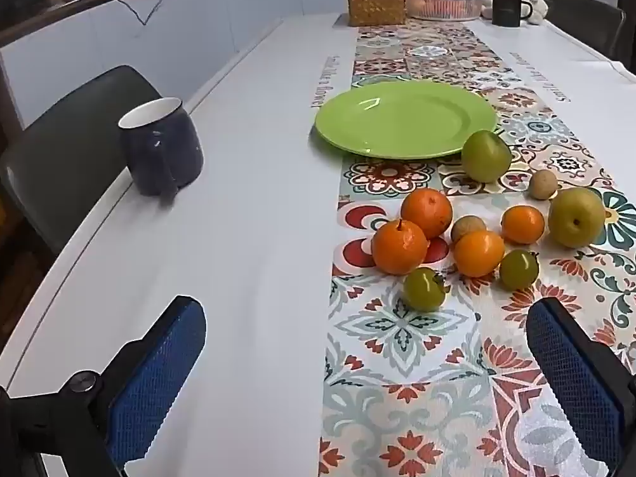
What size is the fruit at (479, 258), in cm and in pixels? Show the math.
Actual span ≈ 3.2 cm
Edge pixels: (475, 231), (483, 276)
Apparent span = √((483 - 475)² + (276 - 231)²) = 46 px
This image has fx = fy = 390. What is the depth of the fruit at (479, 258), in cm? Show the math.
Depth = focal length · actual span / apparent span = 390 · 3.2 / 46 = 27.1 cm
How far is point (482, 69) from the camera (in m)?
0.651
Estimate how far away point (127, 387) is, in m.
0.064
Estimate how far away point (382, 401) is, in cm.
20.0
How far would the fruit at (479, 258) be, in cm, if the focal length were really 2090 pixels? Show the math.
Depth = focal length · actual span / apparent span = 2090 · 3.2 / 46 = 145.4 cm
